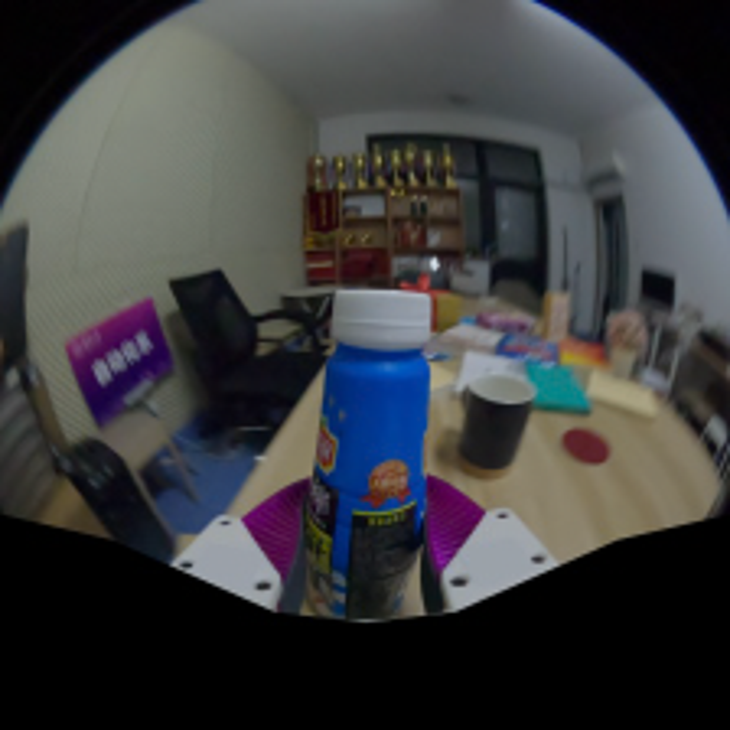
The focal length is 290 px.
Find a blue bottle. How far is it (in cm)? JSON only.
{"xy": [376, 441], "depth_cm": 8.5}
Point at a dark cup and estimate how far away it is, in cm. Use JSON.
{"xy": [493, 418], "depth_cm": 27.7}
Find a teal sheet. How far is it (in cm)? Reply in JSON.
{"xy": [558, 389], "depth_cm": 46.2}
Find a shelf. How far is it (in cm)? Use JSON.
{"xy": [386, 203], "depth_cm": 277.9}
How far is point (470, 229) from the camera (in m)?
2.987
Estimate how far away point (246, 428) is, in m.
1.391
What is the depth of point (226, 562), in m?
0.063
